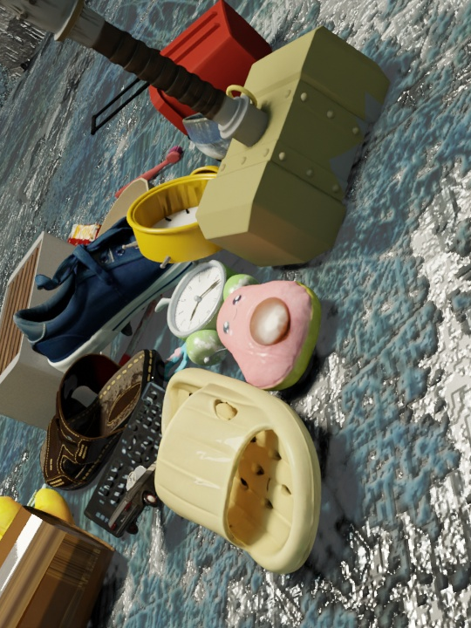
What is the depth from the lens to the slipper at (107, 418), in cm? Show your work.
Opposite edges: (147, 349), (49, 486)
Actual span parallel to the image plane ≈ 18.4 cm
Span in pixels = √((147 − 49)² + (486 − 349)²) = 168 px
Focal length ≈ 800 px
Depth = focal length × actual span / span in pixels = 800 × 18.4 / 168 = 87.6 cm
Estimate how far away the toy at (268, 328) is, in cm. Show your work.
Opposite edges: (270, 281), (269, 390)
Actual span parallel to the image plane ≈ 8.8 cm
Span in pixels = √((270 − 269)² + (390 − 281)²) = 109 px
Depth = focal length × actual span / span in pixels = 800 × 8.8 / 109 = 64.6 cm
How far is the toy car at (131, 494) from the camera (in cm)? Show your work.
Opposite edges: (156, 462), (127, 532)
Actual span parallel to the image plane ≈ 6.7 cm
Span in pixels = √((156 − 127)² + (532 − 462)²) = 76 px
Depth = focal length × actual span / span in pixels = 800 × 6.7 / 76 = 70.5 cm
